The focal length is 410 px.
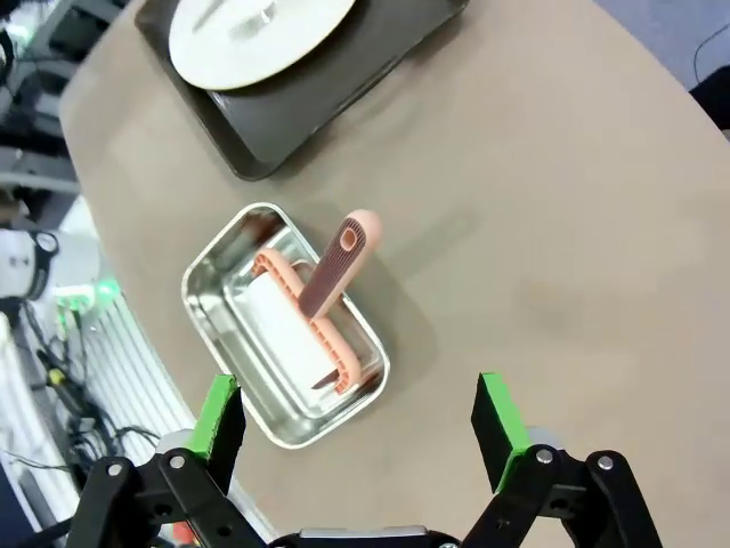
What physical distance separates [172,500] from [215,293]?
316mm

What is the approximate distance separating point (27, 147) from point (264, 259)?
2379 millimetres

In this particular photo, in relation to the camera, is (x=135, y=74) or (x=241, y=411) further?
(x=135, y=74)

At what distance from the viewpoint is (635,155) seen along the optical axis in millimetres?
286

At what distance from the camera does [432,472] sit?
33.5 cm

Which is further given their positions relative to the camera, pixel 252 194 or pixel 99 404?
pixel 99 404

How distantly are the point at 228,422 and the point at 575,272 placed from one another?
0.286 m

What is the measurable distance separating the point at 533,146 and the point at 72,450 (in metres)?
0.968

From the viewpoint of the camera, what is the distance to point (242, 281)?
391 millimetres

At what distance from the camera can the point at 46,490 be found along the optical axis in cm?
70.4

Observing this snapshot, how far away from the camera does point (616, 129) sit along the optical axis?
0.957 ft

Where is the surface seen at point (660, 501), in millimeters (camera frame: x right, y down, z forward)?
(270, 202, 269)

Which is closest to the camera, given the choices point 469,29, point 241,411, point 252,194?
point 241,411

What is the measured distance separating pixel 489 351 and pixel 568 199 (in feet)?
0.461

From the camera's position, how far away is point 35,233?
21.30 inches

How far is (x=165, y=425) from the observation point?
611 mm

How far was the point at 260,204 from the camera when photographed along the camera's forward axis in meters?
0.323

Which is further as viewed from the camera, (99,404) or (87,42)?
(87,42)

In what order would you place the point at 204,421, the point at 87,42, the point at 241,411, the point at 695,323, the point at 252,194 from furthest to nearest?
the point at 87,42, the point at 252,194, the point at 695,323, the point at 241,411, the point at 204,421

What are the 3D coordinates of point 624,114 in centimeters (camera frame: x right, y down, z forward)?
(22.4, -14.3, 28.9)

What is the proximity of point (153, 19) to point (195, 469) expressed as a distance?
61.7cm

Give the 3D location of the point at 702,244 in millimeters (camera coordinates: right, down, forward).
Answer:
(286, -30, 267)

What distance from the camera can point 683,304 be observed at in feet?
0.895
